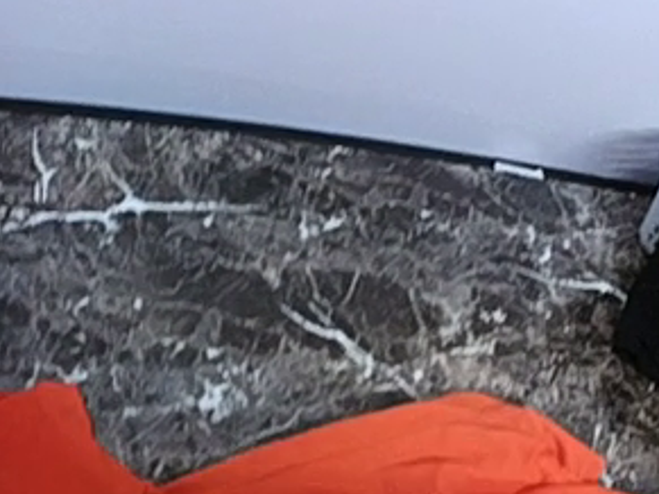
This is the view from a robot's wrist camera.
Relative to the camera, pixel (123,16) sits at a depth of 56 centimetres.
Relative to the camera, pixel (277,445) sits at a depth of 48 centimetres.
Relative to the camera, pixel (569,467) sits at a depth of 54 centimetres.
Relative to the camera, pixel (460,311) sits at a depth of 62 centimetres.
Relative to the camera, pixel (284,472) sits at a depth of 47 centimetres.
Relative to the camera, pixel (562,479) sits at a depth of 53 centimetres.
